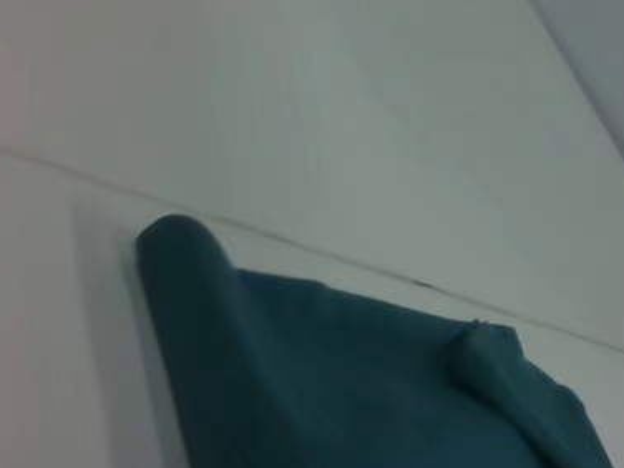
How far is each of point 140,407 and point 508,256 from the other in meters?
0.36

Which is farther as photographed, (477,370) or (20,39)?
(477,370)

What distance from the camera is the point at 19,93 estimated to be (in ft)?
1.33

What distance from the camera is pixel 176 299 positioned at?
37.4cm

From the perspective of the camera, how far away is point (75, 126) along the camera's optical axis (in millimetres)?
418

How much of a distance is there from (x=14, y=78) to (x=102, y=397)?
147 mm

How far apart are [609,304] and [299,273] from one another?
0.34 meters

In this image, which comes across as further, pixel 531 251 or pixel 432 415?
pixel 531 251

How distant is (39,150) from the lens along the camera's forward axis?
1.292ft

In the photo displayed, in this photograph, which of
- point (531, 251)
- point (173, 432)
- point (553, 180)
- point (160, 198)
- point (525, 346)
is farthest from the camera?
point (553, 180)

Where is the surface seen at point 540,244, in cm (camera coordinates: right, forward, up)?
(15.9, 70.4, -0.8)

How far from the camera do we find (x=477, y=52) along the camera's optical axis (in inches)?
34.65

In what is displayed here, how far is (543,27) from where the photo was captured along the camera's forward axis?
3.613 ft

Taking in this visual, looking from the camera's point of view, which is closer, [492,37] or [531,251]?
[531,251]

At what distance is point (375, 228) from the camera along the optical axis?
21.59 inches

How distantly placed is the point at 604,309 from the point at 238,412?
0.43 meters

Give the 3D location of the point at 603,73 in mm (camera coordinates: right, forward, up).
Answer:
(301, 1050, 166)

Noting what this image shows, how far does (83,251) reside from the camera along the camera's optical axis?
14.77 inches

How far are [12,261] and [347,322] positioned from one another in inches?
6.63

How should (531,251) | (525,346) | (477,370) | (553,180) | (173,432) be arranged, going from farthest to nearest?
(553,180) → (531,251) → (525,346) → (477,370) → (173,432)

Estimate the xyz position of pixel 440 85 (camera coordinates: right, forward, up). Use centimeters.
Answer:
(9.7, 76.0, 11.2)

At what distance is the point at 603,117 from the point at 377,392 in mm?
685

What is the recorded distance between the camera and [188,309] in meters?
0.37
